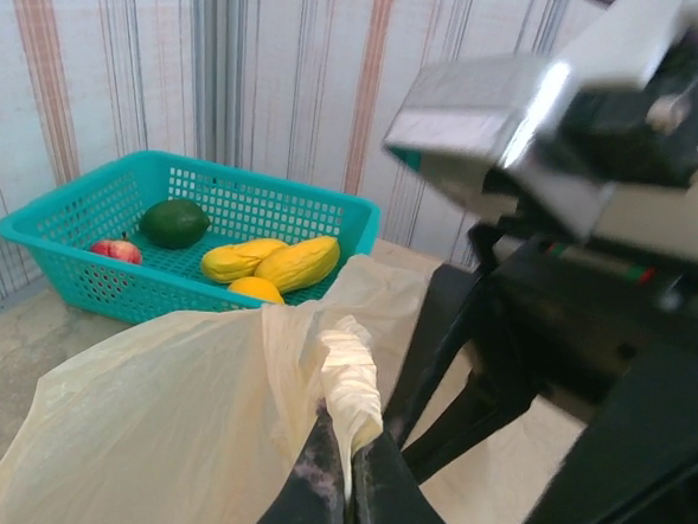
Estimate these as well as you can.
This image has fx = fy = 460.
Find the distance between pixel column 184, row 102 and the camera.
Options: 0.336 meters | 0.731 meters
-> 0.731 meters
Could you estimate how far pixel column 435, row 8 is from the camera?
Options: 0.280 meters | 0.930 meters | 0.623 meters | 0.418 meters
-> 0.623 meters
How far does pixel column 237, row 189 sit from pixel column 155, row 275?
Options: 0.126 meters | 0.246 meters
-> 0.246 meters
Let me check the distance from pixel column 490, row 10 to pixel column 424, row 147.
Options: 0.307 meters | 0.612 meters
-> 0.612 meters
